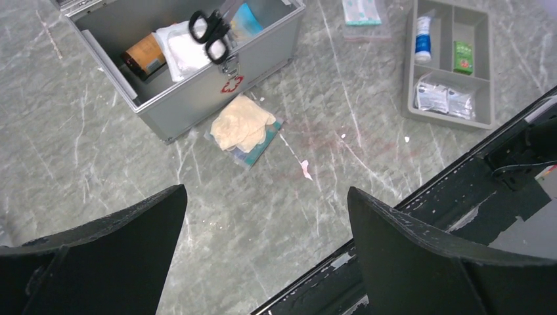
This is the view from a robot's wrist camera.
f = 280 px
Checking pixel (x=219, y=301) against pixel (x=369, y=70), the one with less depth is pixel (x=219, y=301).
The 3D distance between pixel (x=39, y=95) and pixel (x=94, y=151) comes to 0.128 m.
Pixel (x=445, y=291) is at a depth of 0.063 m.
